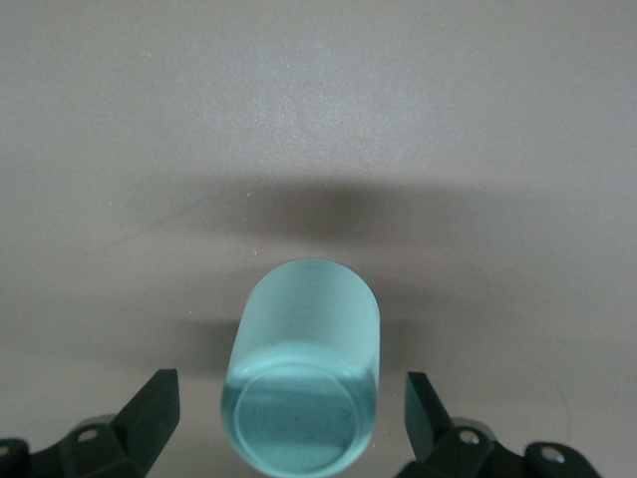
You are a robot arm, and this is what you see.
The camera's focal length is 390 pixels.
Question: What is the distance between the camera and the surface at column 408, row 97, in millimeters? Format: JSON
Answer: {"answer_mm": 190}

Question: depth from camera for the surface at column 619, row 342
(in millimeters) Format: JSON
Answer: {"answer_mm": 213}

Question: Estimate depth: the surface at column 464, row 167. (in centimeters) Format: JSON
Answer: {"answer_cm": 19.6}

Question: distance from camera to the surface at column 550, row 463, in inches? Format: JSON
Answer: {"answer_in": 3.6}

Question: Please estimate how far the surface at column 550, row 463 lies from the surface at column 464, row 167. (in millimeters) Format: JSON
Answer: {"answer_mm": 139}

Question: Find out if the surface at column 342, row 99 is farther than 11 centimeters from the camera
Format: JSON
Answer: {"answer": true}

